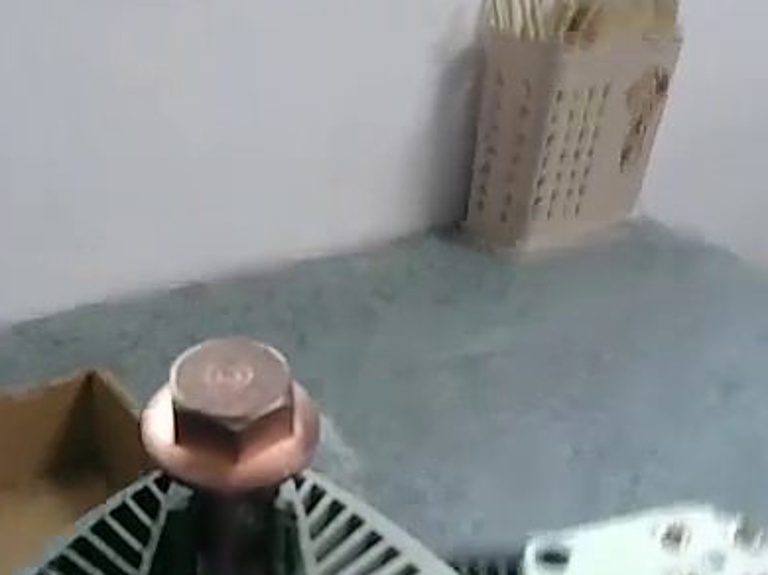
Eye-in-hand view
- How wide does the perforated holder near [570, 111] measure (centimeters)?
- 13.7 centimeters
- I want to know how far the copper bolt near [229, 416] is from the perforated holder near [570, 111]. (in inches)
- 23.2 inches
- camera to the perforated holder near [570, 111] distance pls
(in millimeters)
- 616 millimeters
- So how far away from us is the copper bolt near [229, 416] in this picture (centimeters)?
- 9.5 centimeters
